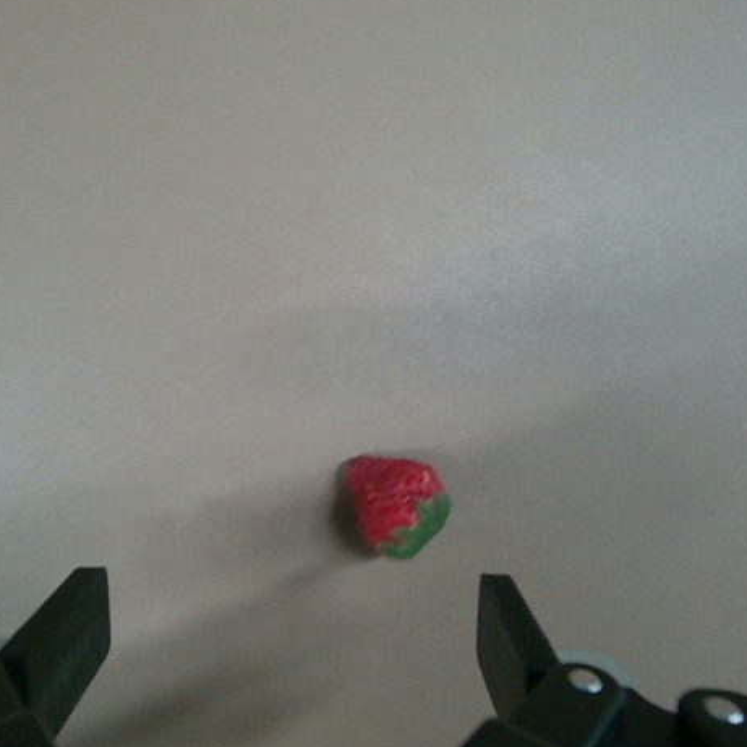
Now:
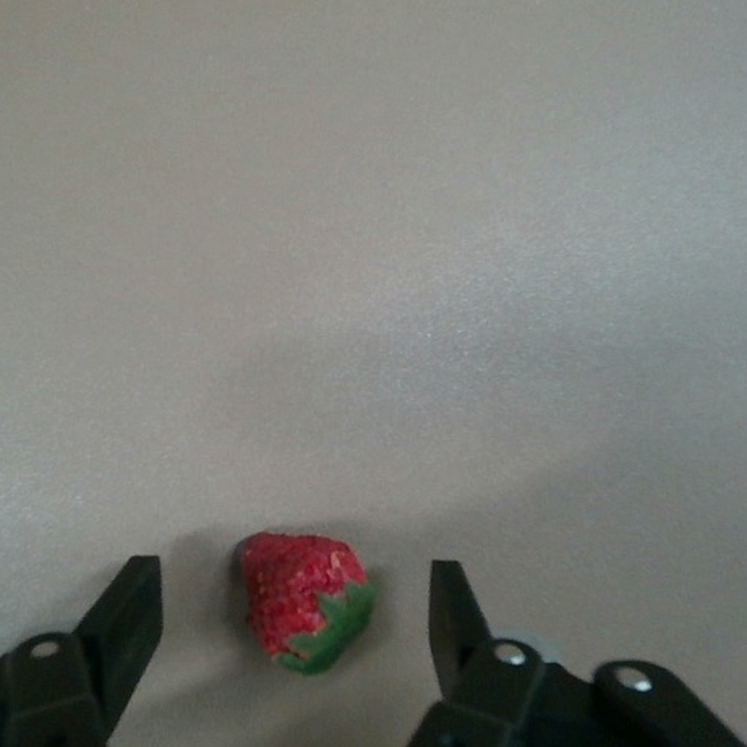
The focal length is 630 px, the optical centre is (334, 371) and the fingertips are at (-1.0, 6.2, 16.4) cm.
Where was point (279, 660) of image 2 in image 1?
[382, 547]
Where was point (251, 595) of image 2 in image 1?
[358, 500]
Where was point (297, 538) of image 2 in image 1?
[392, 460]
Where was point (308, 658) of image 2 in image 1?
[407, 545]
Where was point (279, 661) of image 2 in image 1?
[382, 548]
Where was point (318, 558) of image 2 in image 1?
[413, 474]
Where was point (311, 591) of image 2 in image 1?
[410, 497]
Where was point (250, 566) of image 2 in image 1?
[357, 479]
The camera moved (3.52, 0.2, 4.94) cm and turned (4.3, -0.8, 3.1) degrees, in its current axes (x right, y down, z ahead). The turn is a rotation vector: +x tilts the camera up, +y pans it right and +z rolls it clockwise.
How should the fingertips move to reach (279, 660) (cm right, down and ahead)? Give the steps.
Match in image 1: (382, 547)
Lens distortion: small
With the camera's turn undone = (382, 547) rotated by (-4.3, 0.8, -3.1) degrees = (403, 596)
Shift in x = 403 - 279 = 124 px
Pixels from centre = 403 - 334 = 69 px
Depth = (focal length * move right - pixels from centre * move ahead) / shift = (630 * 3.52 - 69 * 4.94) / 124 = (2217.6 - 340.86) / 124 = 1876.74 / 124 = 15.1 cm
Right of the camera = (x - centre x) * depth / focal length = (279 - 334) * 15.1 / 630 = -1.3 cm
Down from the camera = (y - centre y) * depth / focal length = (660 - 371) * 15.1 / 630 = 6.9 cm
From the fingertips = (right, down, depth) - fingertips = (-1.3, 6.9, 15.1) - (-1.0, 6.2, 16.4) = (-0.3, 0.7, -1.3) cm
Is that point where the fingertips would close? yes
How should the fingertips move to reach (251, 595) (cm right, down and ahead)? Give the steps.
Match in image 1: (358, 500)
Lens distortion: small
With the camera's turn undone = (358, 500) rotated by (-4.3, 0.8, -3.1) degrees = (376, 548)
Shift in x = 376 - 251 = 125 px
Pixels from centre = 376 - 334 = 42 px
Depth = (focal length * move right - pixels from centre * move ahead) / shift = (630 * 3.52 - 42 * 4.94) / 125 = (2217.6 - 207.48) / 125 = 2010.12 / 125 = 16.1 cm
Right of the camera = (x - centre x) * depth / focal length = (251 - 334) * 16.1 / 630 = -2.1 cm
Down from the camera = (y - centre y) * depth / focal length = (595 - 371) * 16.1 / 630 = 5.7 cm
From the fingertips = (right, down, depth) - fingertips = (-2.1, 5.7, 16.1) - (-1.0, 6.2, 16.4) = (-1.1, -0.5, -0.3) cm
Is that point where the fingertips would close? yes
